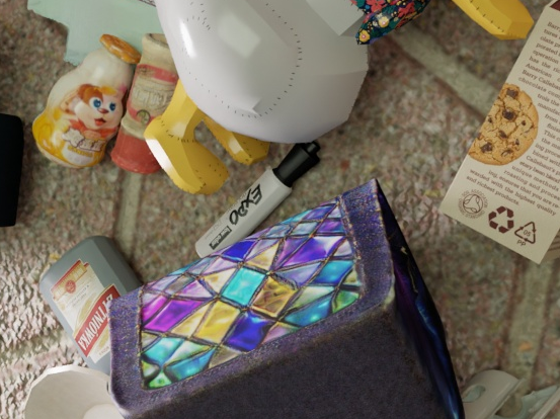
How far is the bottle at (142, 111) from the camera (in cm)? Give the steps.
Edges: (160, 34), (132, 172)
Real size ≈ 11.1 cm
Size in pixels = sqrt((160 - 132)^2 + (172 - 34)^2) = 141 px
Focal length ≈ 930 px
Distance = focal length * real size / size in pixels = 930 * 11.1 / 141 = 73.2 cm
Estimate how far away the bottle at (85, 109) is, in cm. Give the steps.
Edges: (120, 39), (56, 163)
Real size ≈ 11.3 cm
Size in pixels = sqrt((120 - 56)^2 + (163 - 39)^2) = 140 px
Distance = focal length * real size / size in pixels = 930 * 11.3 / 140 = 75.1 cm
